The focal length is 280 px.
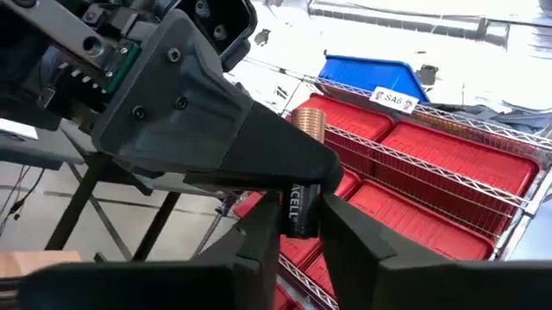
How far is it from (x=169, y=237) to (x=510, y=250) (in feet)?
8.39

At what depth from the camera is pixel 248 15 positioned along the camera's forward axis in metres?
0.14

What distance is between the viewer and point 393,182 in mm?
1285

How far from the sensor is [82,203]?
3.783ft

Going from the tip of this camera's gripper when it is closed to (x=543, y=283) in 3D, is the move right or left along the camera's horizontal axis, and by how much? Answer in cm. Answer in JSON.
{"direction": "right", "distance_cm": 2.3}

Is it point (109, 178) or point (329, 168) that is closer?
point (329, 168)

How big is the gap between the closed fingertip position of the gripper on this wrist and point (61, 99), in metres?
0.11

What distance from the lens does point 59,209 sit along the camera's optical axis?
217.4cm

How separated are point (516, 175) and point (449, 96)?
5.977ft

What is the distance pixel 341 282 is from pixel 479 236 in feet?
4.03

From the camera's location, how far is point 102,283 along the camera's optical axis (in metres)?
0.03

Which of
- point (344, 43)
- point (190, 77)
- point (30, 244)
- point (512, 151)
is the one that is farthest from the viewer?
point (344, 43)

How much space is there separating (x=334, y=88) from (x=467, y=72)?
156.8 cm

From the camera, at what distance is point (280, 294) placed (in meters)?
1.36

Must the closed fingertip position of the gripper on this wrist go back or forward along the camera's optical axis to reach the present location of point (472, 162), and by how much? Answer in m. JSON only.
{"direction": "forward", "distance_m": 0.949}

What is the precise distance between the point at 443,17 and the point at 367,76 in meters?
1.35

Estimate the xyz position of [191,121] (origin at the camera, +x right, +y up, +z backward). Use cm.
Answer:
(-3.0, 1.2, -10.2)

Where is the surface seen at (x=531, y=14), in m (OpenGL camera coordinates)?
(1.672, 0.914, -1.796)

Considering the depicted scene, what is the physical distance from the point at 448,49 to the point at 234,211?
2.13 m

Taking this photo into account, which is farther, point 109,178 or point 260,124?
point 109,178

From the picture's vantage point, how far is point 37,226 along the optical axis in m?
1.88

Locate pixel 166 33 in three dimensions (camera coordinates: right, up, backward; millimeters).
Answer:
(-37, 42, -96)

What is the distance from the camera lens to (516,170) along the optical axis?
980 millimetres

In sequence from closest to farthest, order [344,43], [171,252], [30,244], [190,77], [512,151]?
1. [190,77]
2. [512,151]
3. [30,244]
4. [171,252]
5. [344,43]

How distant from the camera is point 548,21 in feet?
5.71

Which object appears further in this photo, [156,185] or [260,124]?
[156,185]

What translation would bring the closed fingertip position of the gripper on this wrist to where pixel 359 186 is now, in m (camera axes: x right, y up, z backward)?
(0.398, -0.134, -1.231)
